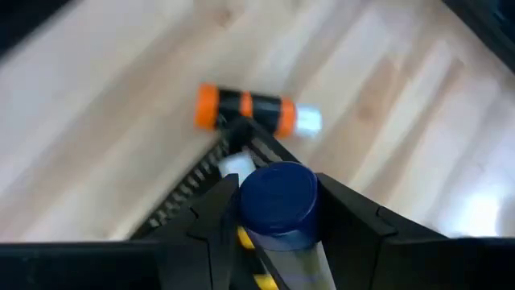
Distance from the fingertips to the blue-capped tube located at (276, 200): 0.8 inches.
